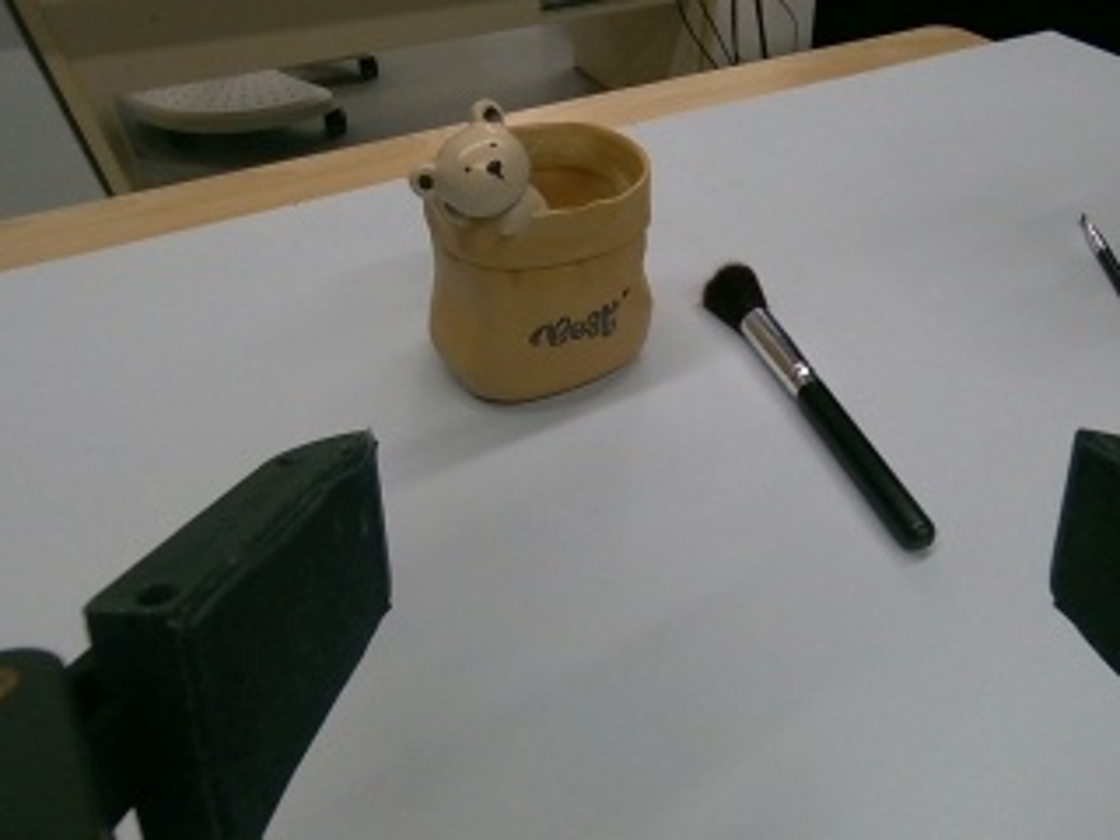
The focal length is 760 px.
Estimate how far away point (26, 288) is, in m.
0.331
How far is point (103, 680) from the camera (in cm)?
6.1
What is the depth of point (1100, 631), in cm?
8.7
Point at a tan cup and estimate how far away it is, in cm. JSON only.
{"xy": [540, 302], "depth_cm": 25.5}
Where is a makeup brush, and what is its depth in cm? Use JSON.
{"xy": [729, 295], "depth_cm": 31.9}
